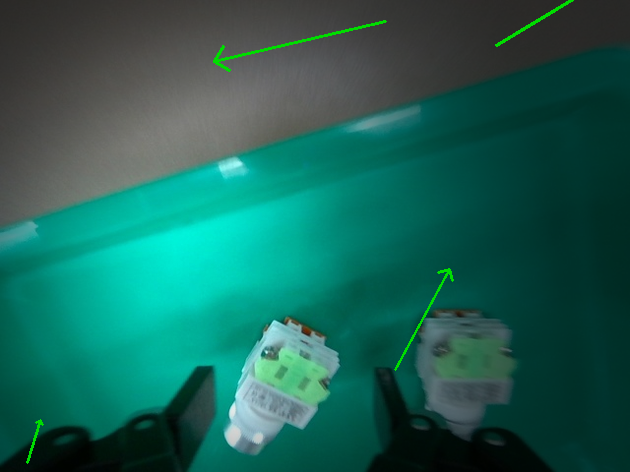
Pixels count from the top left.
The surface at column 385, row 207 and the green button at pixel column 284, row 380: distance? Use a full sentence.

From the surface at column 385, row 207 to the green button at pixel column 284, row 380 it is 3 inches.

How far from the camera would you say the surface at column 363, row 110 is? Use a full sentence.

The range from the camera to the surface at column 363, row 110 is 6 inches.

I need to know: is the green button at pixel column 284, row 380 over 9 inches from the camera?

no

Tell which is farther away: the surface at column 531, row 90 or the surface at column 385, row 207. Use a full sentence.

Depth comparison of the surface at column 531, row 90 and the surface at column 385, row 207: the farther is the surface at column 385, row 207.

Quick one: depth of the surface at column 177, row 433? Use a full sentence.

The surface at column 177, row 433 lies at roughly 5 inches from the camera.

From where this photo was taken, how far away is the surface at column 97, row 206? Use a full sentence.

The surface at column 97, row 206 appears at a camera distance of 6 inches.

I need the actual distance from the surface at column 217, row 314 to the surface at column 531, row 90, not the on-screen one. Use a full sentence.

The actual distance between the surface at column 217, row 314 and the surface at column 531, row 90 is close to 7 inches.

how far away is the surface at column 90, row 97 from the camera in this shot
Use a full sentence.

The picture puts the surface at column 90, row 97 at a depth of 6 inches.

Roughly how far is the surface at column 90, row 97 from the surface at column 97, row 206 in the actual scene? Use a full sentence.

The surface at column 97, row 206 lies at a distance from the surface at column 90, row 97 of about 2 inches.

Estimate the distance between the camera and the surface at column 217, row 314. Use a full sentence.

From the look of it, the surface at column 217, row 314 is 8 inches from the camera.

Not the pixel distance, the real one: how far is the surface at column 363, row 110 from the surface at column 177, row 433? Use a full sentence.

The distance of the surface at column 363, row 110 from the surface at column 177, row 433 is about 5 inches.

